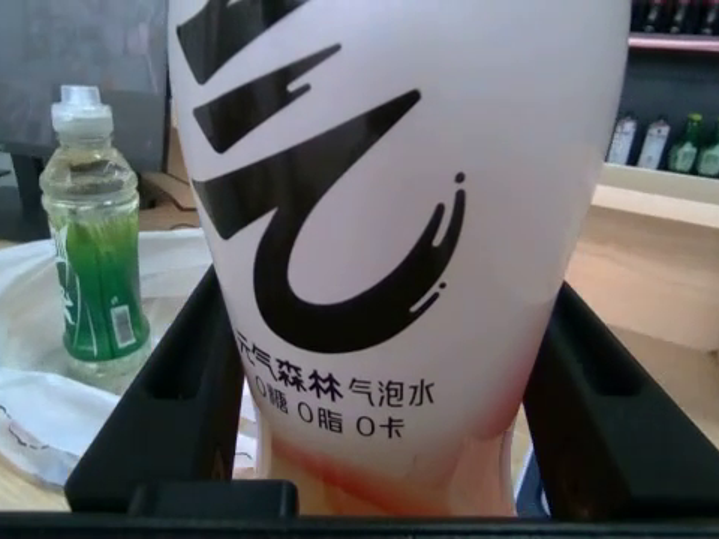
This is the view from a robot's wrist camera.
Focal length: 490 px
Prompt: need distance the white bottle near (387, 256) to point (72, 30)
Use centimeters. Round it.
Response: 72 centimeters

Prompt: Give the depth of the white bottle near (387, 256) relative to the camera. Use centimeters. Round it.
Response: 7 centimeters

Prompt: Depth reading at point (177, 249)? Use centimeters. Round it.
Response: 47 centimeters

Prompt: What distance separates point (456, 276) from the camera? Use centimeters. Round it.
Response: 7 centimeters

Prompt: What distance separates point (556, 62) from point (177, 249)? Use centimeters. Round it.
Response: 46 centimeters

Prompt: Checking: how far is point (556, 62) from my camera right now? Use centimeters. Round it.
Response: 6 centimeters

